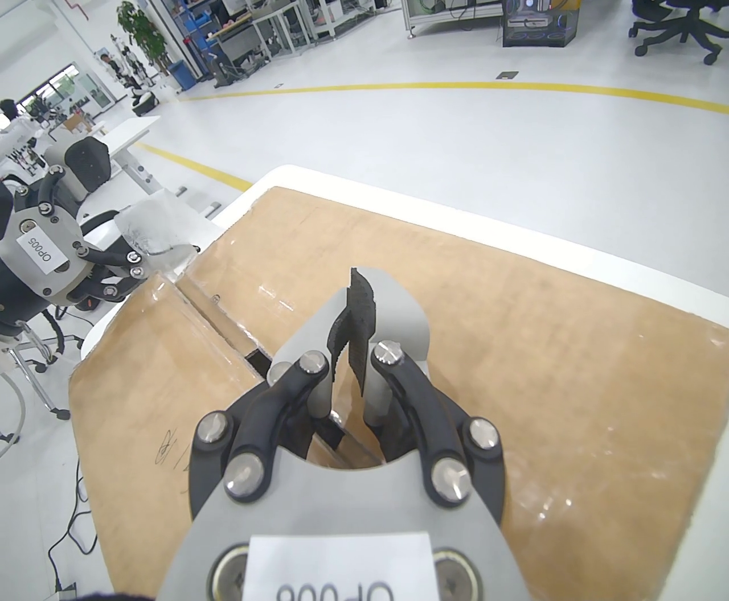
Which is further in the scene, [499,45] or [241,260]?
[499,45]

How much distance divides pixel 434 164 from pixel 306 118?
4.861 feet

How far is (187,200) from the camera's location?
2.181 metres

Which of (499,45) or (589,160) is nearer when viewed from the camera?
(589,160)

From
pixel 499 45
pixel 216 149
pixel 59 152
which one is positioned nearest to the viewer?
pixel 59 152

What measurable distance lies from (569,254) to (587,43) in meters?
2.514

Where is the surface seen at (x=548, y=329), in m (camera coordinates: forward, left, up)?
(0.106, -0.078, -0.015)

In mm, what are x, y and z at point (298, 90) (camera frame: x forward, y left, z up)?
(2810, 580, 2137)

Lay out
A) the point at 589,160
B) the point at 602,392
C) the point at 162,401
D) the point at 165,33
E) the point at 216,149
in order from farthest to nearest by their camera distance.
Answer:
the point at 165,33
the point at 216,149
the point at 589,160
the point at 162,401
the point at 602,392

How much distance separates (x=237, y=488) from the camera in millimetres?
54

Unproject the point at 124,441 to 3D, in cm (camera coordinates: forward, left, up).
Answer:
(15.1, 13.2, -8.6)

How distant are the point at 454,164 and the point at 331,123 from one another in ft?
3.995

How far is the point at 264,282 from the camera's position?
18.4 centimetres

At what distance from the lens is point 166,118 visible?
4.210m

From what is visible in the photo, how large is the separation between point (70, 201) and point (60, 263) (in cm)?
7.7

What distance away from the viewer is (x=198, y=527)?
0.050 meters

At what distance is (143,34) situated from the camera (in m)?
4.108

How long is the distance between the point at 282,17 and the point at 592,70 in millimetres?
3967

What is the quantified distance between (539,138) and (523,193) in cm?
41.3

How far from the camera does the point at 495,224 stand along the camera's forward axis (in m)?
0.341

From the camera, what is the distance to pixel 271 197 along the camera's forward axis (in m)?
0.244

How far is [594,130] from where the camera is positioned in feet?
3.896

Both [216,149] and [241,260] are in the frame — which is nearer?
[241,260]
